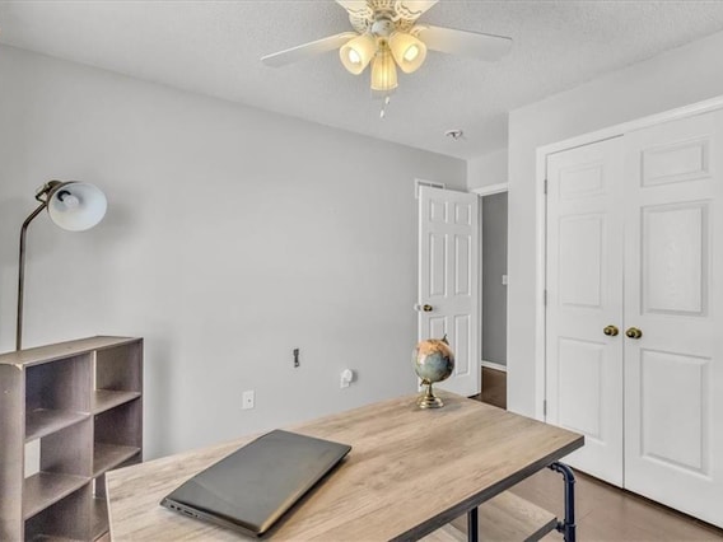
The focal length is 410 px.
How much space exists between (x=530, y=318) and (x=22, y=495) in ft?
9.18

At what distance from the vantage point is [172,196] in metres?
2.57

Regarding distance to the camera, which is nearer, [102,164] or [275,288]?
[102,164]

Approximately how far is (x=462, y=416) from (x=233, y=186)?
2.14m

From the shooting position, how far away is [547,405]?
106 inches

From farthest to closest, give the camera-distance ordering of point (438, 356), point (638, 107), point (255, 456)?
point (638, 107) → point (438, 356) → point (255, 456)

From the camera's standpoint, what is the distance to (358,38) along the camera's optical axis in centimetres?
145

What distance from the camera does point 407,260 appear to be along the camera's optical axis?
378 cm

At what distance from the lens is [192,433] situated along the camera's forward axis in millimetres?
2632

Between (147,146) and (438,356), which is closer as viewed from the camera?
(438,356)

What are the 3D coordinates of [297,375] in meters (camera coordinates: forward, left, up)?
(3.11, 0.49, -0.79)

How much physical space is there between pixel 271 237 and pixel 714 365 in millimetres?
2648

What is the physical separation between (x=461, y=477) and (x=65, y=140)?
8.21ft

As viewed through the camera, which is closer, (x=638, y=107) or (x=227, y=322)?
(x=638, y=107)

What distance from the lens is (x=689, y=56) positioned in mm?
2075

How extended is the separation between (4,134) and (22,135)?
0.07m

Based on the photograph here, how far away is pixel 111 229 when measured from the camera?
236 cm

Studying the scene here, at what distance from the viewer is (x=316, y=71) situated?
2376 mm

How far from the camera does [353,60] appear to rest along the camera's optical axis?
1.48m

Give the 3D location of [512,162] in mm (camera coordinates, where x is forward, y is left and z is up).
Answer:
(2940, -1075, 774)

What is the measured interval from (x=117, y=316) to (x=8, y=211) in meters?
0.73

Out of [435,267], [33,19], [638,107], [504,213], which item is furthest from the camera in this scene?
[504,213]

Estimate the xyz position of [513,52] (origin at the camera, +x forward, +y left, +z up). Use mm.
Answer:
(2138, -788, 1130)
